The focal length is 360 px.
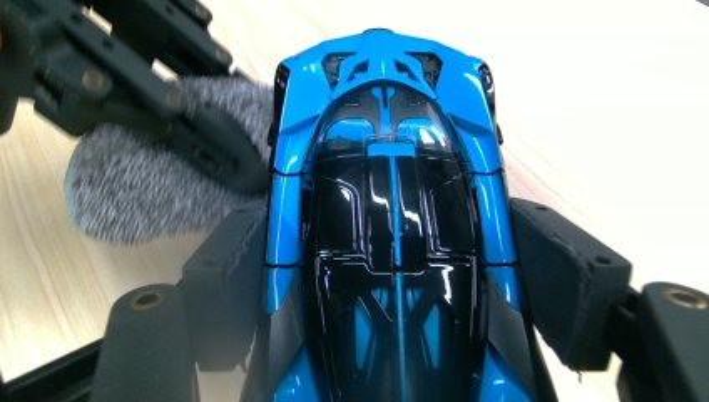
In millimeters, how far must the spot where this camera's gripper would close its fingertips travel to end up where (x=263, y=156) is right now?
55

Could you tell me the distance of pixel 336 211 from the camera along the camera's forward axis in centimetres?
7.6

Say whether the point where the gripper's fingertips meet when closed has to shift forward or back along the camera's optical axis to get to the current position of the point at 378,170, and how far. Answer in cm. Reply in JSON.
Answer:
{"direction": "back", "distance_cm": 3.5}

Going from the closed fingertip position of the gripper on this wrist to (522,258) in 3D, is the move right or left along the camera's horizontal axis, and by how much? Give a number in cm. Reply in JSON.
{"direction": "right", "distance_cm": 2.7}

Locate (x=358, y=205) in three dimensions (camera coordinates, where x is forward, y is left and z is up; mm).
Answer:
(75, -1, -1)

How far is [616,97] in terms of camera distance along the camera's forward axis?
259 millimetres

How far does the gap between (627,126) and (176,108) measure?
0.915 feet

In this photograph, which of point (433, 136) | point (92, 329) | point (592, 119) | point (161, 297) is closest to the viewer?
point (161, 297)

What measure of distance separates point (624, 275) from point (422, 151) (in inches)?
1.71

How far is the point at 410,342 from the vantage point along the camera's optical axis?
0.216ft

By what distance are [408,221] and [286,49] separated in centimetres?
25.7

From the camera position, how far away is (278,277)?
0.250 feet

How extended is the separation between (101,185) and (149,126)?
3.4 centimetres

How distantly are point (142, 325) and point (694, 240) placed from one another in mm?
277

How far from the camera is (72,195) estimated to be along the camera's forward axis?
13.4cm

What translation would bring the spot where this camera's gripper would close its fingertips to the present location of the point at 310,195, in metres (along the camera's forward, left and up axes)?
(-0.031, 0.019, 0.008)

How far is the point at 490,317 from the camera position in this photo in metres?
0.072

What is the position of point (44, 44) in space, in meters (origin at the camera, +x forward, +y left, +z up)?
(0.098, 0.084, 0.043)

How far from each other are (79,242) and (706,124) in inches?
16.24

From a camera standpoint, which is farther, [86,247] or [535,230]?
[86,247]

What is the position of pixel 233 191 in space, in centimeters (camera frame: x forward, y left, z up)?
(14.2, 4.7, 0.3)

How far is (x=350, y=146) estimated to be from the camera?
0.274 ft

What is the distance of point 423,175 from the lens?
78 millimetres

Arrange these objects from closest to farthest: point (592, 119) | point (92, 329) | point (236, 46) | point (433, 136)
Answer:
point (433, 136), point (92, 329), point (592, 119), point (236, 46)

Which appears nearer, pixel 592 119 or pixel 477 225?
pixel 477 225

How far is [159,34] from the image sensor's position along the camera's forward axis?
14.2 centimetres

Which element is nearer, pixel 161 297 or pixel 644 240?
pixel 161 297
